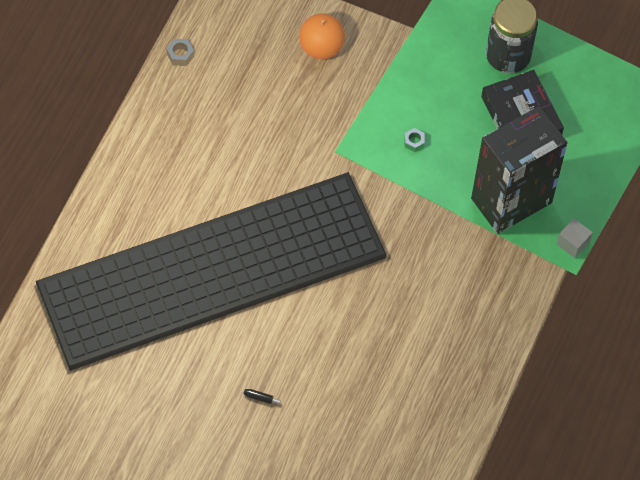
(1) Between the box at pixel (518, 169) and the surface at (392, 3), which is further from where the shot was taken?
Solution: The more distant is the surface at (392, 3).
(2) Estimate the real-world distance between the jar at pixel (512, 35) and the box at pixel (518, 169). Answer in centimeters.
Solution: Approximately 25 cm.
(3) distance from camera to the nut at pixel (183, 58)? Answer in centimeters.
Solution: 308 cm or so.
